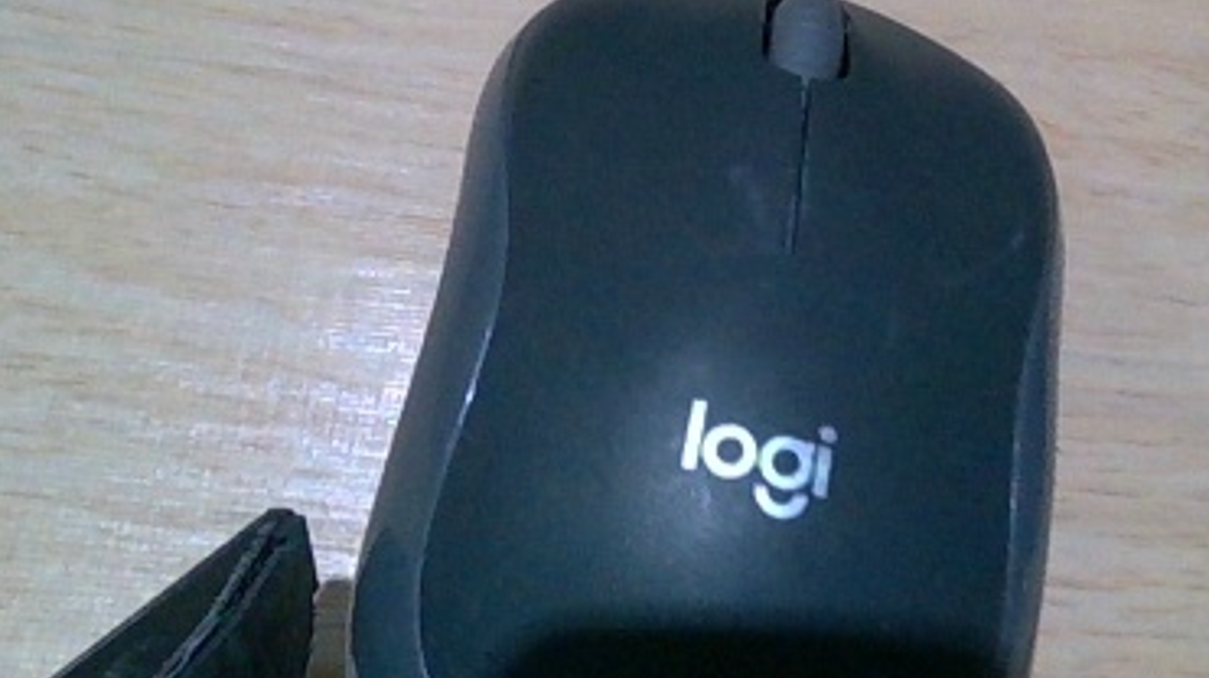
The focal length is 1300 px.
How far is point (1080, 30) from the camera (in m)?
0.165
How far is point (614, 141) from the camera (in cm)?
10.9
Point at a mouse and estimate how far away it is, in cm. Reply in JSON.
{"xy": [699, 607], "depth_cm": 9.1}
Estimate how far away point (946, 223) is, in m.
0.111
